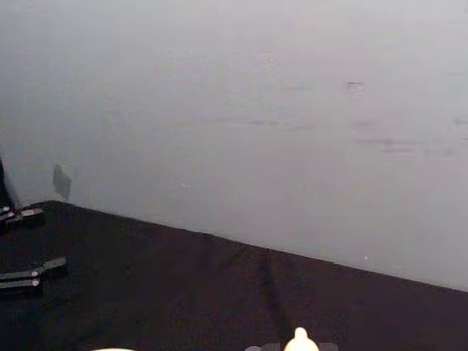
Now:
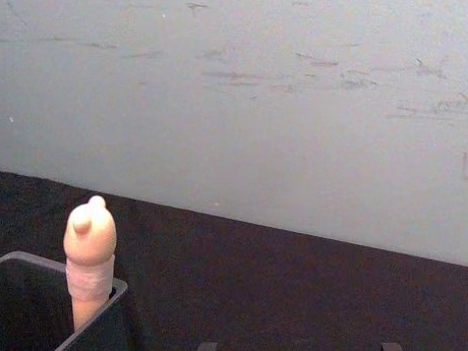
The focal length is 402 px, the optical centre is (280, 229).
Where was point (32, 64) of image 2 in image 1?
[203, 141]
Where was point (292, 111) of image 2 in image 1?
[448, 173]
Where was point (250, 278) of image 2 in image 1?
[413, 340]
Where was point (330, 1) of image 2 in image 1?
out of view
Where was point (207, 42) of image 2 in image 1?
[361, 114]
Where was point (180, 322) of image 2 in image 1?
out of view
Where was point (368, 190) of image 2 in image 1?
out of view
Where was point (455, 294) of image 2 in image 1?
out of view
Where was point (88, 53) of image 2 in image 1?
[250, 129]
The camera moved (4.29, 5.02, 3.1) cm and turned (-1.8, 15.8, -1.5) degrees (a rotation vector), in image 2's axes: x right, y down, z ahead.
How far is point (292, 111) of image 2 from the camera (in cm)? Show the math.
In image 1: (448, 173)
Lens distortion: small
Corrected for the turn = (448, 173) rotated by (1.8, -15.8, 1.5) degrees = (330, 167)
Shift in y = 167 - 111 = 56 px
Pixels from centre = 167 - 229 = -62 px
Depth = (focal length · move down - pixels from centre · move ahead) / shift = (402 · 5.02 - (-62) · 3.1) / 56 = (2018.04 - (-192.2)) / 56 = 2210.24 / 56 = 39.5 cm
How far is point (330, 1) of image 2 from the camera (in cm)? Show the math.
In image 1: out of view, so can't triangulate
Estimated depth ≈ 33.8 cm
